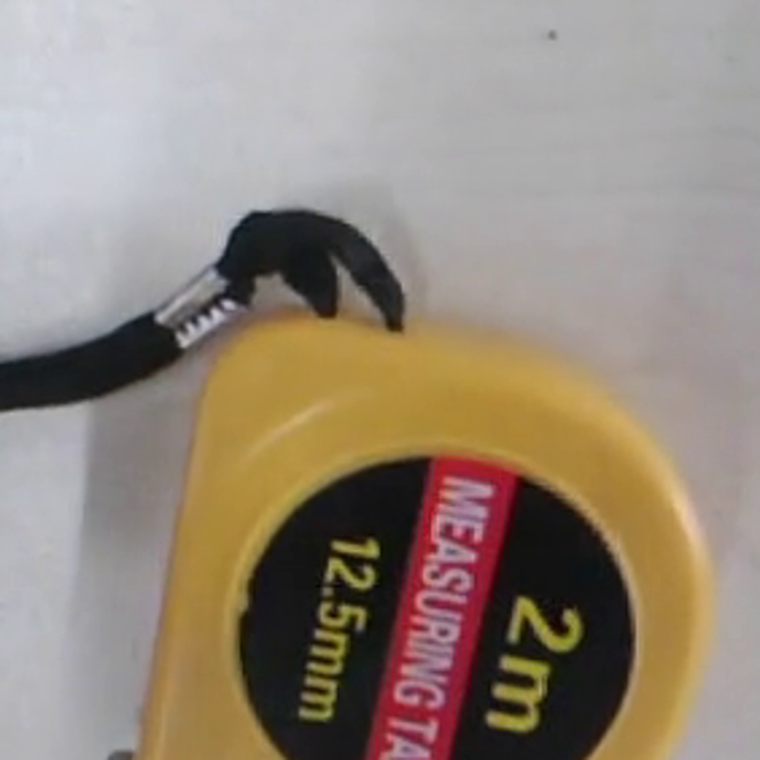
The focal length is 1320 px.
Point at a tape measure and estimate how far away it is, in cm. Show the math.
Pixel: (435, 602)
Endpoints: (177, 541), (697, 682)
Apparent size = sqrt((697 - 177)^2 + (682 - 541)^2) = 539 px
Actual size: about 5.5 cm
Distance = focal length * actual size / apparent size = 1320 * 5.5 / 539 = 13.5 cm
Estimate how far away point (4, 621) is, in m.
0.162
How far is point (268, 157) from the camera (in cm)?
14.5
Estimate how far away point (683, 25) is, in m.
0.138
